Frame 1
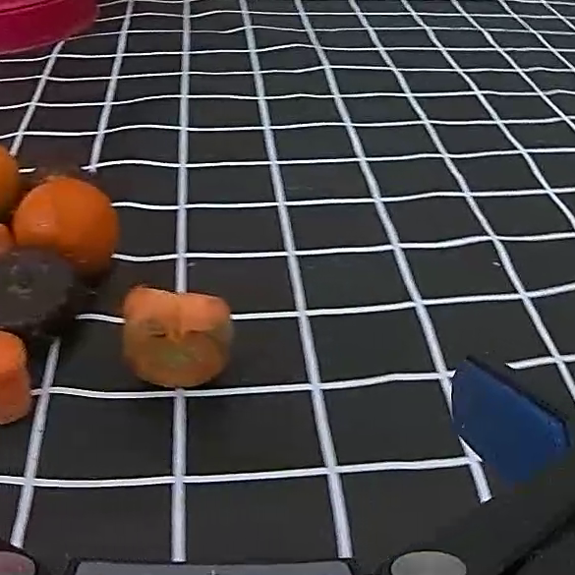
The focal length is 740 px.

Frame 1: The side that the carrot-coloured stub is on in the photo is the left.
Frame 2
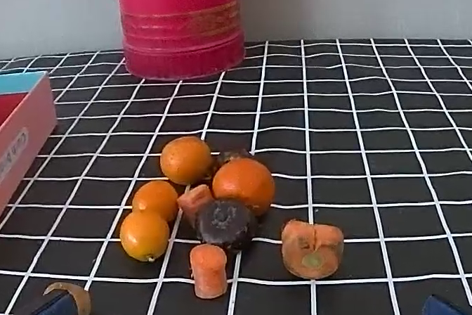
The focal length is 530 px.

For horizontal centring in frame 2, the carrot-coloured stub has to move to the left.
